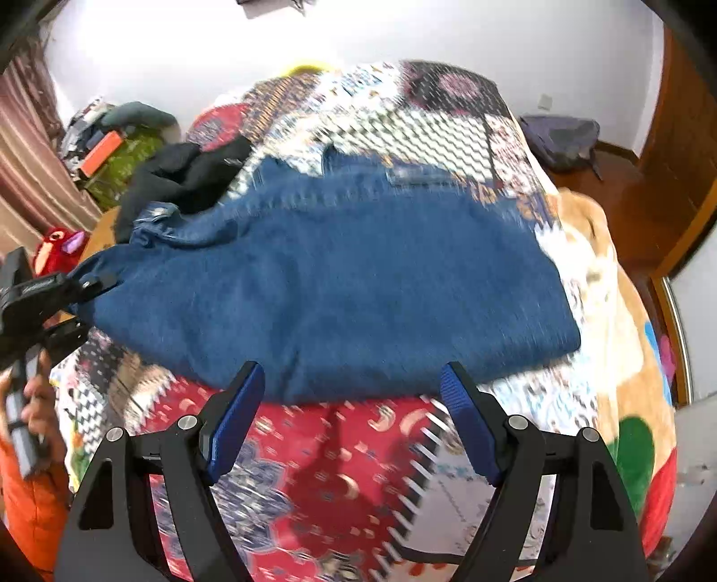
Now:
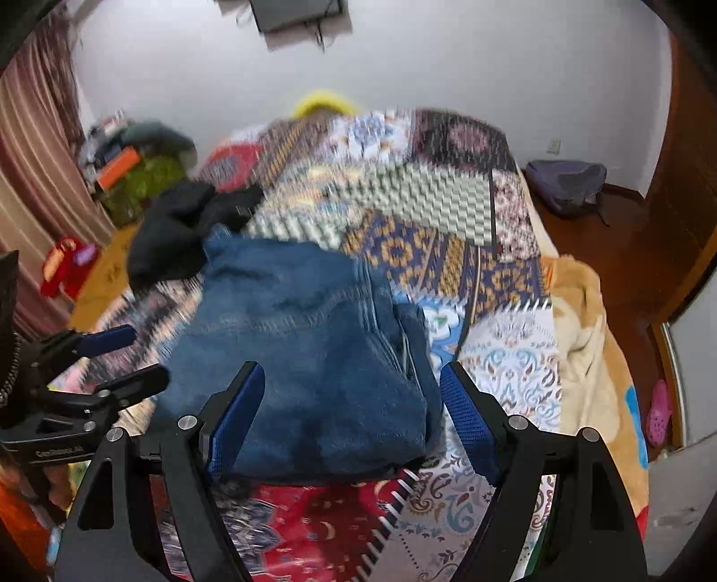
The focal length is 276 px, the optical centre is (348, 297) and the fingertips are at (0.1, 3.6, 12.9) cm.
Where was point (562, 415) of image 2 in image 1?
[592, 338]
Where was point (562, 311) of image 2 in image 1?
[573, 236]
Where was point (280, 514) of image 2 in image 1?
[290, 473]
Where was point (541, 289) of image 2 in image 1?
[550, 217]
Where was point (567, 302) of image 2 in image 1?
[577, 230]
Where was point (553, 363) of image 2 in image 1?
[573, 286]
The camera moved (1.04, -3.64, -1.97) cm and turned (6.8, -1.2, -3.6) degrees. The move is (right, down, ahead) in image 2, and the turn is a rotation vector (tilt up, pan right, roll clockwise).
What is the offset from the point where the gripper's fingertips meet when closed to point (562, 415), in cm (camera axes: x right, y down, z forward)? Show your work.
In image 1: (592, 338)
Lens distortion: too large to triangulate
Estimated depth ≈ 14.7 cm
Right of the camera ≈ 16.2 cm
Down from the camera ≈ 8.9 cm
Offset = (right, down, depth) - fingertips = (16.2, 8.9, 14.7) - (0.1, 3.6, 12.9) = (16.1, 5.3, 1.8) cm
If I closed now, would that point be between the fingertips? no
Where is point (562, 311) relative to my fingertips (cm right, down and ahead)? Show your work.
In image 1: (573, 236)
Lens distortion: too large to triangulate
Estimated depth ≈ 21.6 cm
Right of the camera ≈ 21.5 cm
Down from the camera ≈ 1.4 cm
Offset = (right, down, depth) - fingertips = (21.5, 1.4, 21.6) - (0.1, 3.6, 12.9) = (21.4, -2.2, 8.7) cm
If I closed now, would that point be between the fingertips? no
